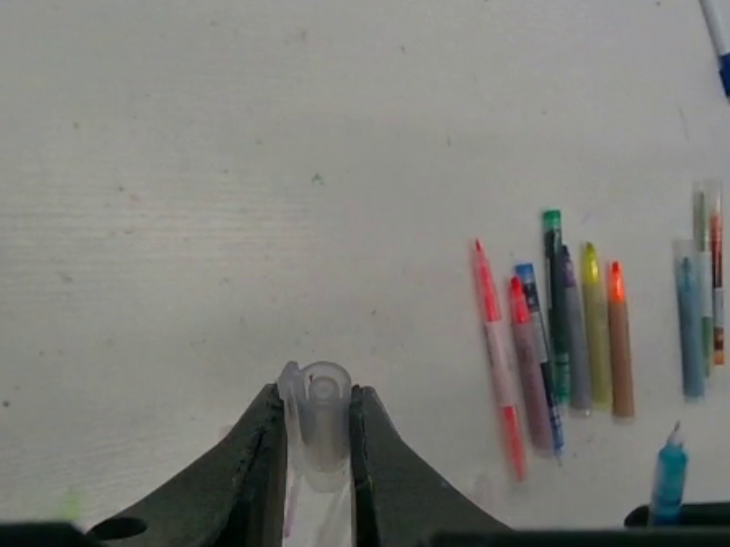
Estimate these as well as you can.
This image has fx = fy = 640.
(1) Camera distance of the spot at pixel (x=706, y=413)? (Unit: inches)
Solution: 18.6 inches
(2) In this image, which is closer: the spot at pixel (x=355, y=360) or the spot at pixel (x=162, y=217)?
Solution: the spot at pixel (x=162, y=217)
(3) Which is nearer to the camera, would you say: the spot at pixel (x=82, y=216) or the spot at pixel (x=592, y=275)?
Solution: the spot at pixel (x=82, y=216)
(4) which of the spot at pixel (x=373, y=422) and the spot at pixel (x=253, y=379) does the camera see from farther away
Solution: the spot at pixel (x=253, y=379)
